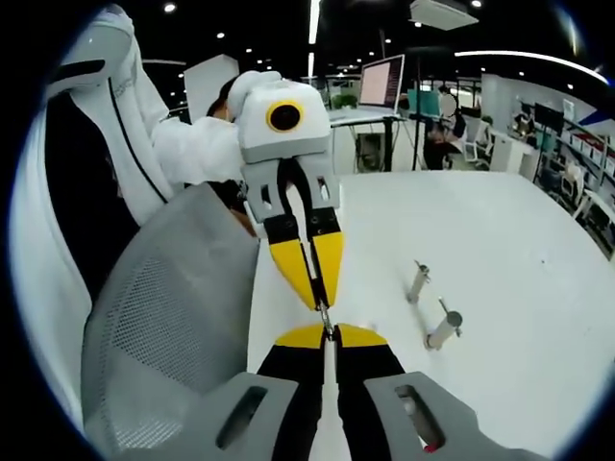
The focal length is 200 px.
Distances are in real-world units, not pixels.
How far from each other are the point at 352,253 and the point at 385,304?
0.374 ft

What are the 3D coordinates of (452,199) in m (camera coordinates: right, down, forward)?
(0.355, -0.096, 0.460)

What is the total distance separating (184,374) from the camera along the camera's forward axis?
15.0cm

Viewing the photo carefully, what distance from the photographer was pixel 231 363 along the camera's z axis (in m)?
0.213

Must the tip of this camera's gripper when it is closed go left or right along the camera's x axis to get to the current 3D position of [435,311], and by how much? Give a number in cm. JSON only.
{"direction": "right", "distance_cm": 15.3}

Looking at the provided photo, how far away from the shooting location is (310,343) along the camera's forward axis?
86 mm

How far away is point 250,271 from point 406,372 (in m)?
0.283

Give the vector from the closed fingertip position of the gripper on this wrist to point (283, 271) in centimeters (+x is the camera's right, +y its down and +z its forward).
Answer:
(-2.6, -3.9, 0.0)

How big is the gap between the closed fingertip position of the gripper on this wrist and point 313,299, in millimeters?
24

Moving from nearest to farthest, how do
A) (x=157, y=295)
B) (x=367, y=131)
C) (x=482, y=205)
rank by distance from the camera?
1. (x=157, y=295)
2. (x=482, y=205)
3. (x=367, y=131)

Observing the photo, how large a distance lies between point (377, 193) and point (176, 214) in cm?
44.6

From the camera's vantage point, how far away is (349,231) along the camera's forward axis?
1.270ft

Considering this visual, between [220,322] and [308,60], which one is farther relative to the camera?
[308,60]

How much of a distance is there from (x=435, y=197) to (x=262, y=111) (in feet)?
1.602

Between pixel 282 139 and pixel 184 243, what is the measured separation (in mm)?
200

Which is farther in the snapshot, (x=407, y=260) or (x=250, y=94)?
(x=407, y=260)

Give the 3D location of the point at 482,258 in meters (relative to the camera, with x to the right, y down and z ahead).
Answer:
(0.301, 0.044, 0.286)

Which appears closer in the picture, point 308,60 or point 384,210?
point 384,210

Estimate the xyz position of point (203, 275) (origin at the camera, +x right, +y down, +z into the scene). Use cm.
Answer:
(-16.3, 5.6, 24.8)

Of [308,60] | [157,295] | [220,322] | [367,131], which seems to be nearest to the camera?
[157,295]

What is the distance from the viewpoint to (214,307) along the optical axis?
0.242m

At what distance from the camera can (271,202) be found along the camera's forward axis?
149 millimetres

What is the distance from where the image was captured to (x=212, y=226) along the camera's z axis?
29.6 centimetres

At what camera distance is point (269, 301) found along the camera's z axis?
10.89 inches

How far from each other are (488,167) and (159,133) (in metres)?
3.848

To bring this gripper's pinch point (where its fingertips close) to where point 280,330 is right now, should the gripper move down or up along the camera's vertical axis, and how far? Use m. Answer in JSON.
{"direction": "down", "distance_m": 0.061}

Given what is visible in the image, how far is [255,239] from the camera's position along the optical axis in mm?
379
